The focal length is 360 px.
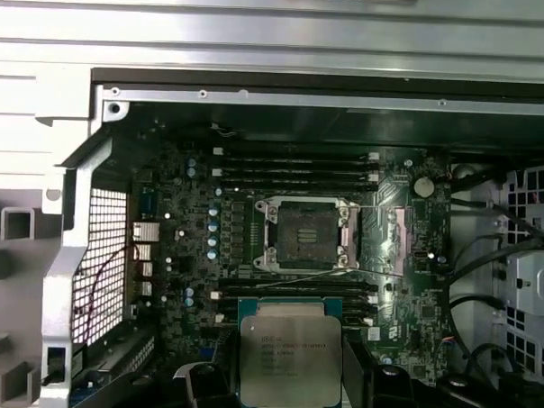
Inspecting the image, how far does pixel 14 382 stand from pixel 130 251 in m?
0.17

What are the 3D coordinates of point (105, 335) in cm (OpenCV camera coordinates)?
(-12.9, 10.2, 27.4)

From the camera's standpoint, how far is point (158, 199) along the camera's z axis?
0.35 meters

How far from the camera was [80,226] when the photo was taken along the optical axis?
213 millimetres

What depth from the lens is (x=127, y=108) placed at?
0.20m

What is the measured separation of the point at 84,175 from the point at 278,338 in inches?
5.97

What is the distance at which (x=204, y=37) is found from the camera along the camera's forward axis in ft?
1.23

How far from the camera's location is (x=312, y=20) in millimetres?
379

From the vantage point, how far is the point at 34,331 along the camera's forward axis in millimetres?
356

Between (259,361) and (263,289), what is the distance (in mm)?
197

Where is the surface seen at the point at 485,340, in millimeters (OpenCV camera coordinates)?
(220, 141, 366)

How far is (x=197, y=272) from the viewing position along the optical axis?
348 mm

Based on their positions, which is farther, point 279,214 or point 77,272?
point 279,214

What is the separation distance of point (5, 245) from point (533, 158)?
530mm

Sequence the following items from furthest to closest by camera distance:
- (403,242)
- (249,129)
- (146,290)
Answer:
(403,242), (146,290), (249,129)

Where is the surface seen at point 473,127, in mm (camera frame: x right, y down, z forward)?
(146, -55, 257)

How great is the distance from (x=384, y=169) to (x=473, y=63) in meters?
0.16

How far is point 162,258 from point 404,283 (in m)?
0.24

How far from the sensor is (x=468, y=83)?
0.672ft

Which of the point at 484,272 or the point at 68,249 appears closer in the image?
the point at 68,249

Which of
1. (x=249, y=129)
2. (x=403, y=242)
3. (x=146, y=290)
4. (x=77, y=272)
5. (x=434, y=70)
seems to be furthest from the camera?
(x=434, y=70)

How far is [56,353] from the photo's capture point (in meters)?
0.20

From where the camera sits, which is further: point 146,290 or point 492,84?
point 146,290
